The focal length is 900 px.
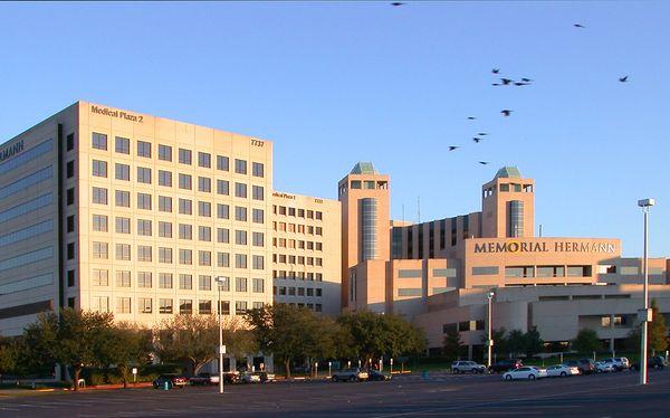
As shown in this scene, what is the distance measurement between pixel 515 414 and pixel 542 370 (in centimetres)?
4576

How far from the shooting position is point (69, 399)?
63938 mm

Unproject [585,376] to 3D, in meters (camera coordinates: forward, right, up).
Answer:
(78.06, 21.78, -14.50)

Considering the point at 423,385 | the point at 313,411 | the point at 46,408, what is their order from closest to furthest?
the point at 313,411, the point at 46,408, the point at 423,385

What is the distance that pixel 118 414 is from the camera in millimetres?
43281

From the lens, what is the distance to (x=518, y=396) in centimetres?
4656

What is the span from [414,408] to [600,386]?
20.1 m

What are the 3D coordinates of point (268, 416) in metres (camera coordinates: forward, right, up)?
(38.00, -2.81, -8.76)

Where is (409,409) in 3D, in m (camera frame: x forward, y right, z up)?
(38.75, 3.20, -8.64)

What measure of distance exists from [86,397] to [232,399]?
17273 millimetres

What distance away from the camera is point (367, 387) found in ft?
227

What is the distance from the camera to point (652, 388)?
48.6 metres

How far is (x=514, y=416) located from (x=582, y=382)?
3098 cm

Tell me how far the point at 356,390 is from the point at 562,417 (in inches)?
1257

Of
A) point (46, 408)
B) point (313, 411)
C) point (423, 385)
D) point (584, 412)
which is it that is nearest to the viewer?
point (584, 412)

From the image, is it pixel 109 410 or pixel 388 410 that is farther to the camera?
pixel 109 410

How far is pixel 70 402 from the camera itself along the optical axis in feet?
190

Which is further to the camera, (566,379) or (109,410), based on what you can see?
(566,379)

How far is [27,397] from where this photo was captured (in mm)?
71688

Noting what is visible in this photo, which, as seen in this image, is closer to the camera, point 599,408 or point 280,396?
point 599,408

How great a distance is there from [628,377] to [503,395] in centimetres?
2391

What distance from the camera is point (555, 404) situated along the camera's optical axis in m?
38.8

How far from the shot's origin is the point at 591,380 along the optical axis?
65.3 metres
